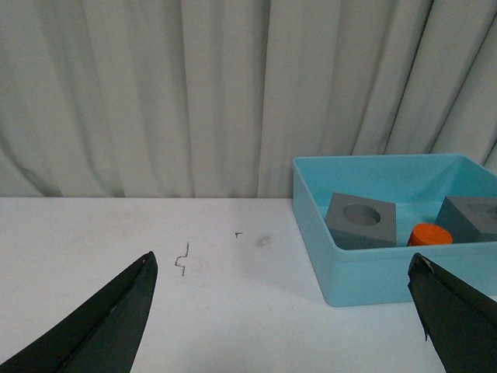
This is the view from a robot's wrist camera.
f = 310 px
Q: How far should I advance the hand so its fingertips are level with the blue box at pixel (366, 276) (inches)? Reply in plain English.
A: Depth-wise, along the approach, the blue box at pixel (366, 276) lies in front of the fingers by 7.1 inches.
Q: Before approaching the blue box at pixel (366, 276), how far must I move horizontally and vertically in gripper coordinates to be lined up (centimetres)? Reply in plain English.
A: Aligning the claw with the blue box at pixel (366, 276) in gripper coordinates takes 12.8 centimetres to the right and 19.4 centimetres down.
